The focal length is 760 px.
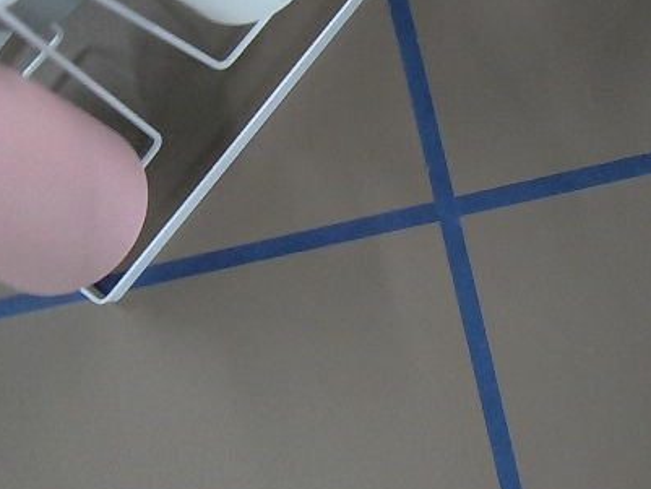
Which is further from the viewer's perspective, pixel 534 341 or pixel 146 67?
pixel 146 67

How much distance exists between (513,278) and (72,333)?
0.713 feet

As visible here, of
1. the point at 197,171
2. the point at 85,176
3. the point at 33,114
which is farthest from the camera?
the point at 197,171

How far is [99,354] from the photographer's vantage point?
0.379 metres

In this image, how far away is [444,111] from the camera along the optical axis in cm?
36.1

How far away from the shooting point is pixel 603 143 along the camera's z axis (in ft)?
1.147

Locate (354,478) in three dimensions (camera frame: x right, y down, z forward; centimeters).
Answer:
(1.4, 11.2, 36.0)

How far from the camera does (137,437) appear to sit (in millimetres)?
375

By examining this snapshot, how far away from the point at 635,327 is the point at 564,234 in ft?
0.179

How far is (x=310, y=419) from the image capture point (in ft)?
1.193

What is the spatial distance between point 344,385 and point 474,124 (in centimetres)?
14.0

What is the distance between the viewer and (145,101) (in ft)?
1.239

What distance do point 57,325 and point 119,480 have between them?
0.082 meters

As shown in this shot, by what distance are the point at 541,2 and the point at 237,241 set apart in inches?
7.30

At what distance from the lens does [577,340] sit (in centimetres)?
34.8

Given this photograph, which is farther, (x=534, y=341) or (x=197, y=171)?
(x=197, y=171)

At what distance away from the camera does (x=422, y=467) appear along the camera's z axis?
0.356 m

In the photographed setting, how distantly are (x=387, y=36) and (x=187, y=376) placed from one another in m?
0.191

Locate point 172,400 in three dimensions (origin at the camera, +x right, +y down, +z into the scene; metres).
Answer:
(-0.074, 0.076, 0.373)

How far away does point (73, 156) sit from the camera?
0.282 m

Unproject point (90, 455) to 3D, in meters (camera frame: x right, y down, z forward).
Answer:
(-0.115, 0.104, 0.378)

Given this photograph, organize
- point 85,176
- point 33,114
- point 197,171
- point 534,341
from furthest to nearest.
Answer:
point 197,171
point 534,341
point 85,176
point 33,114
